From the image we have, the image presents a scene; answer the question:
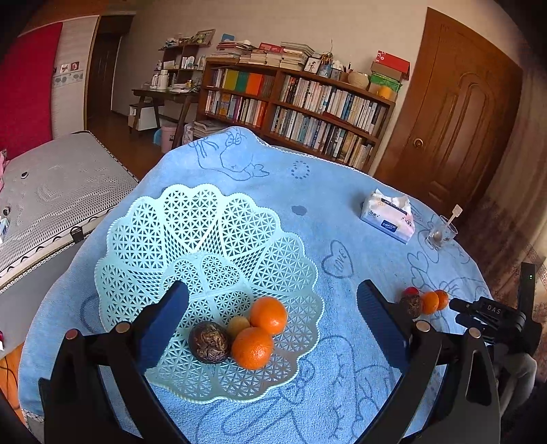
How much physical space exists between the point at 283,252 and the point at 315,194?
0.799 feet

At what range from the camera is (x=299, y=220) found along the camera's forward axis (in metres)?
0.367

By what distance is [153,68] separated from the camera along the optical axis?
2150 mm

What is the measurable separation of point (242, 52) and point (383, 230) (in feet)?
5.629

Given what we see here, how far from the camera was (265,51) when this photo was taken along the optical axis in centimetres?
119.2

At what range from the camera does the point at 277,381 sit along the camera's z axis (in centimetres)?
13.5

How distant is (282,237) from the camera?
25.0 cm

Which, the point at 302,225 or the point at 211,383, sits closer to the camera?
the point at 211,383

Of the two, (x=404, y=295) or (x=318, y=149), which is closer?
(x=404, y=295)

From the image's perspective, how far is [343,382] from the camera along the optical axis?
16.7 cm

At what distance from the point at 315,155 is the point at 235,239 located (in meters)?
1.269

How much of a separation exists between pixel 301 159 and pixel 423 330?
530 mm

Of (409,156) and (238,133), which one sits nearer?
(238,133)

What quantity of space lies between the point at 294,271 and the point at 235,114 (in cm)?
174.6

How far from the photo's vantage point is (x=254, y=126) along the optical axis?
5.177 ft

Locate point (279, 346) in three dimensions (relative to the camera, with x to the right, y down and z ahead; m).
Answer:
(0.006, 0.119, 0.176)

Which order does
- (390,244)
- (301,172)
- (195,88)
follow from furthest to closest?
(195,88), (301,172), (390,244)

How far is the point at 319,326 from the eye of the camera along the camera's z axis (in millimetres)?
221

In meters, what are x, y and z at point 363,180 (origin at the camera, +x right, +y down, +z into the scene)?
(0.256, -0.118, 0.555)

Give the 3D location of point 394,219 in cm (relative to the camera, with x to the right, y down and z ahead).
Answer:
(25.8, -0.7, 39.6)

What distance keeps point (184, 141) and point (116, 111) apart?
3.303 metres

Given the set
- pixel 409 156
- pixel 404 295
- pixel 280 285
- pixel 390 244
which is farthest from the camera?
pixel 409 156

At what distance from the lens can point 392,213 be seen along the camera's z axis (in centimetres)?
40.0
